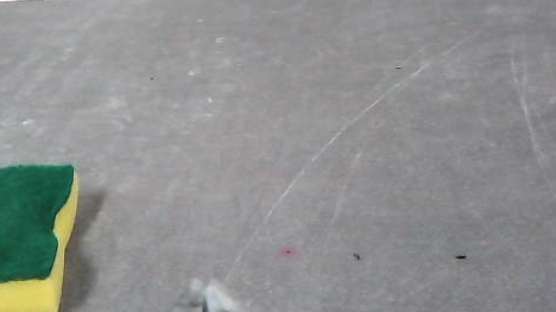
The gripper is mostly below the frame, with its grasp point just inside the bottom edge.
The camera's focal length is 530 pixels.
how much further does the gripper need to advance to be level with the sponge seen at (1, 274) 11.2cm in the pointing direction.
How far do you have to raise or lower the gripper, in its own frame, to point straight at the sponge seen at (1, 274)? Shift 5.7cm down.
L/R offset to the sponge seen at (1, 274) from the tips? My estimate is 9.7cm to the left.
